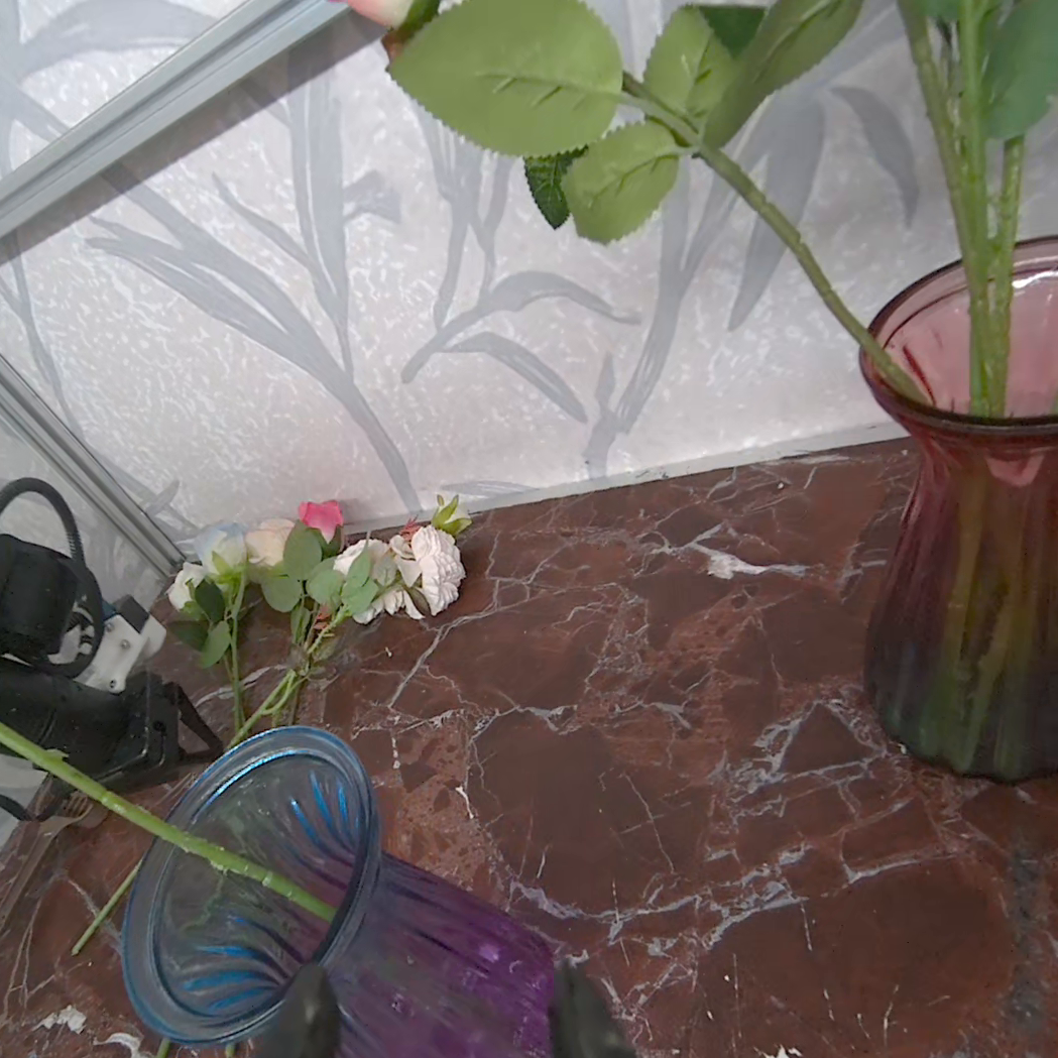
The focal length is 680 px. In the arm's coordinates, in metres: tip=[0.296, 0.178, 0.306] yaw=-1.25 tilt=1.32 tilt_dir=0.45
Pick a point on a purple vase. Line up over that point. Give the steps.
Purple vase: at (997, 634)
Going straight down, the gripper lands: below the image
Error right in the image ≈ 0.170 m
Error up in the image ≈ 0.166 m
Image right, in the arm's axes = (cos(yaw), sin(yaw)) = (cos(-1.25), sin(-1.25)) = (0.315, -0.949)
Image up, in the arm's axes = (-sin(yaw), cos(yaw)) = (0.949, 0.315)
Move = error right · image right + error up · image up = 0.170 · (0.315, -0.949) + 0.166 · (0.949, 0.315) = (0.211, -0.109) m
Goal = tip + move = (0.296, 0.178) + (0.211, -0.109) = (0.507, 0.069) m
Length of the move = √(0.211² + (-0.109)²) = 0.237 m
Lined up to begin with (within 0.02 m)? 0.237 ≥ 0.02, so no
